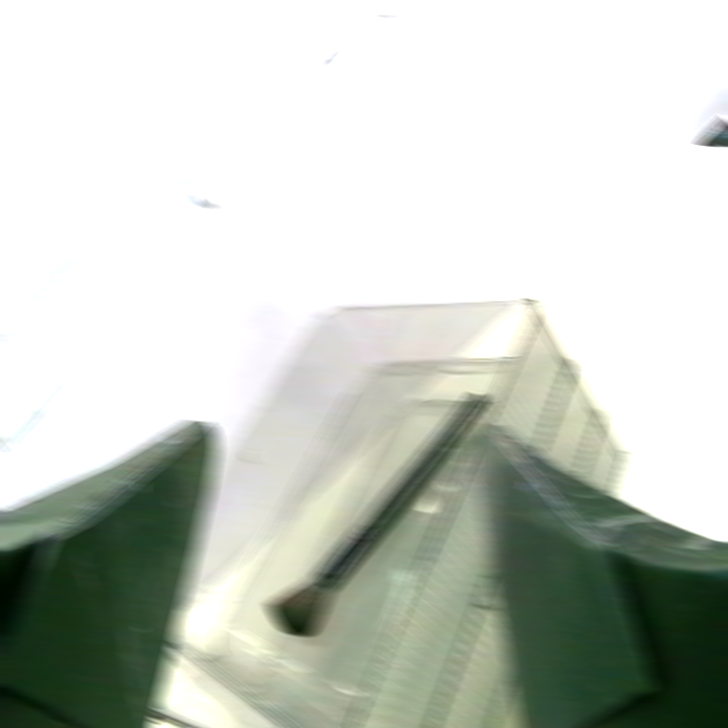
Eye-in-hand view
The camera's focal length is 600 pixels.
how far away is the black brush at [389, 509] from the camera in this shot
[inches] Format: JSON {"value_in": 13.6}
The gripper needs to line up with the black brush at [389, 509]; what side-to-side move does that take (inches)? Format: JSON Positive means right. {"right_in": 0.8}
